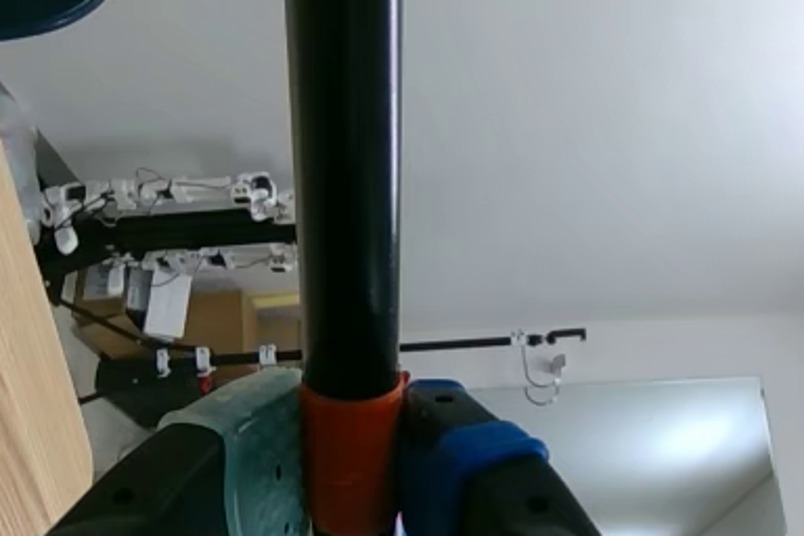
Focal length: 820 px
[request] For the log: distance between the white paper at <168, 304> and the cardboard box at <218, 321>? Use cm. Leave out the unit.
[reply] 13.5
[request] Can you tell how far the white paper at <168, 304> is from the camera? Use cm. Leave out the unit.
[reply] 188.7
